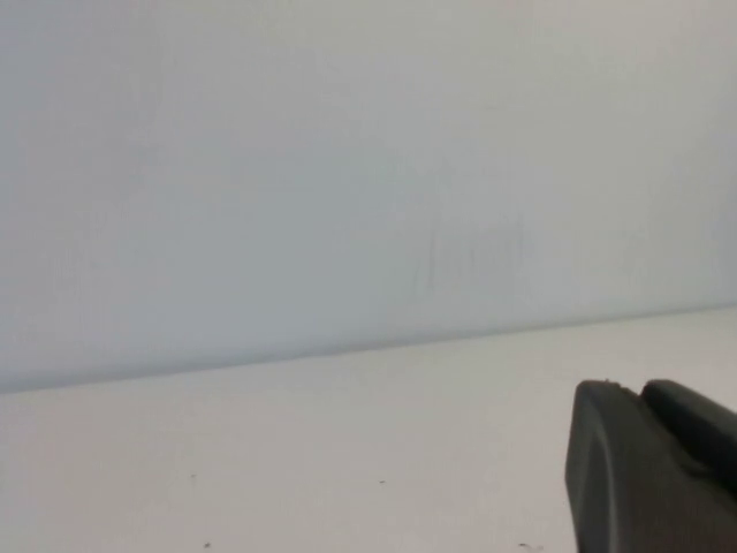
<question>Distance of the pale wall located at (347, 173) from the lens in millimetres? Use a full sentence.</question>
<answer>The pale wall located at (347, 173) lies at roughly 730 mm from the camera.</answer>
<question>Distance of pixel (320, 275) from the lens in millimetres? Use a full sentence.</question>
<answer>Pixel (320, 275) lies at roughly 762 mm from the camera.</answer>
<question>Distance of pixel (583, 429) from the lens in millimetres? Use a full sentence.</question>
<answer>Pixel (583, 429) lies at roughly 109 mm from the camera.</answer>
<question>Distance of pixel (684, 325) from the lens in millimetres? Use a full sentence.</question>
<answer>Pixel (684, 325) lies at roughly 825 mm from the camera.</answer>
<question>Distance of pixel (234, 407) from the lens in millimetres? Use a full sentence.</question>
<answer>Pixel (234, 407) lies at roughly 688 mm from the camera.</answer>
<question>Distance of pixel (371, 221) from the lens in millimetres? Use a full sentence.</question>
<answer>Pixel (371, 221) lies at roughly 756 mm from the camera.</answer>
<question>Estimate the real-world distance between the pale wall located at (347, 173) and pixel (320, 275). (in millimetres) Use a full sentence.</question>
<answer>The straight-line distance between the pale wall located at (347, 173) and pixel (320, 275) is 116 mm.</answer>
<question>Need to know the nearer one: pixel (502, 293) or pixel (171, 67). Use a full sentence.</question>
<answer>Of pixel (171, 67) and pixel (502, 293), the one nearer the lens is pixel (171, 67).</answer>
